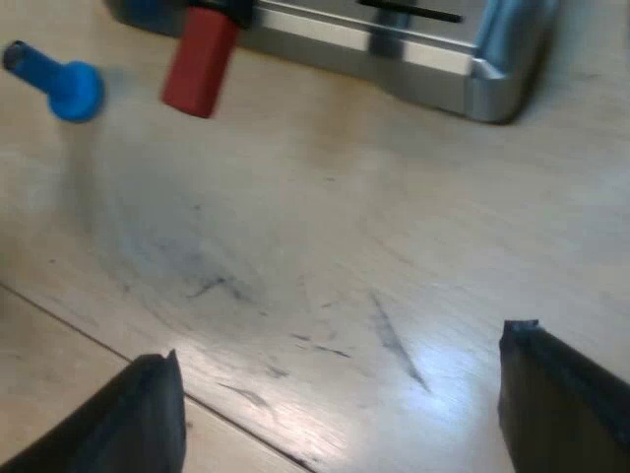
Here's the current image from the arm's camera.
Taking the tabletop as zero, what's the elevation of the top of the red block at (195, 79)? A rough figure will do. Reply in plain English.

Measured up from the tabletop, the highest point of the red block at (195, 79) is at 6 in.

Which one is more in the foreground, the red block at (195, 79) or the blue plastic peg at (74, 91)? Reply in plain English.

Between the red block at (195, 79) and the blue plastic peg at (74, 91), the one more in the foreground is the red block.

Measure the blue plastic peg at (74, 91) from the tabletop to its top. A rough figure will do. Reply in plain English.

The blue plastic peg at (74, 91) stands 3 in high.

